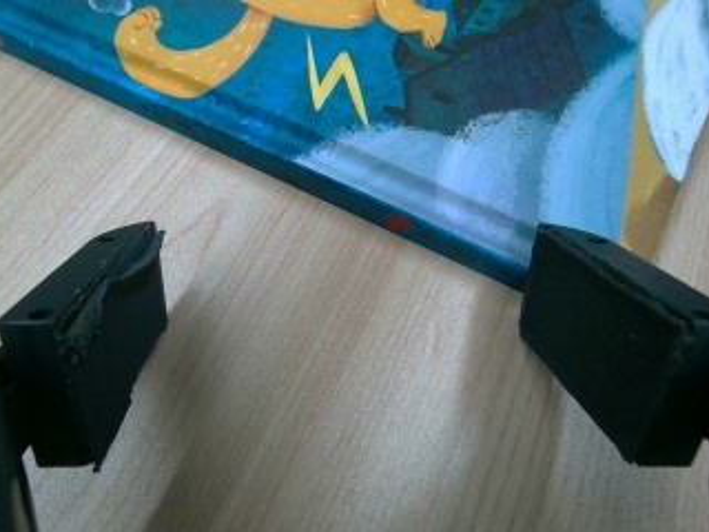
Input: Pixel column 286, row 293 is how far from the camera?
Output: Approximately 107 millimeters
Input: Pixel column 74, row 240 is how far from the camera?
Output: Approximately 107 millimeters
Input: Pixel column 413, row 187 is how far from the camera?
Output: Approximately 104 millimeters
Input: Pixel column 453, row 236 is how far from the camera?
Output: Approximately 103 millimeters
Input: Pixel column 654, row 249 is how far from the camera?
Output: Approximately 110 millimeters
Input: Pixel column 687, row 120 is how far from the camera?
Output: Approximately 130 millimeters
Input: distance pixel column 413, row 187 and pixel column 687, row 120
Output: Approximately 80 millimeters
